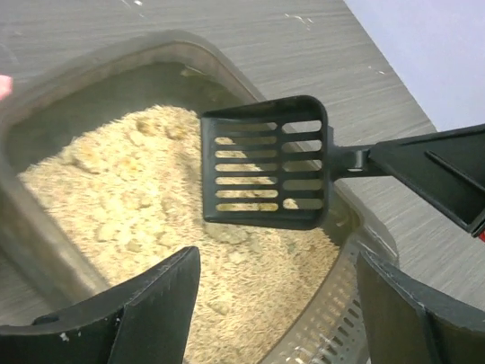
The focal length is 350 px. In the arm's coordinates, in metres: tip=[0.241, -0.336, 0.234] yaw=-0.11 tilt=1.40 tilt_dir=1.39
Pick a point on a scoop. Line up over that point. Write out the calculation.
Scoop: at (265, 162)
Going straight down, the gripper lands at: (193, 334)
Error right in the picture ≈ 0.023 m
Error up in the picture ≈ 0.116 m
Picture right, in the arm's axes = (cos(yaw), sin(yaw)) = (cos(-0.11), sin(-0.11)) = (0.994, -0.110)
Picture up, in the arm's axes = (-sin(yaw), cos(yaw)) = (0.110, 0.994)
Move = error right × picture right + error up × picture up = 0.023 × (0.994, -0.110) + 0.116 × (0.110, 0.994) = (0.036, 0.113) m
Target = tip + move = (0.241, -0.336) + (0.036, 0.113) = (0.277, -0.223) m
Distance to move = √(0.036² + 0.113²) = 0.119 m
Lined up before the move (within 0.02 m)? 0.119 ≥ 0.02, so no
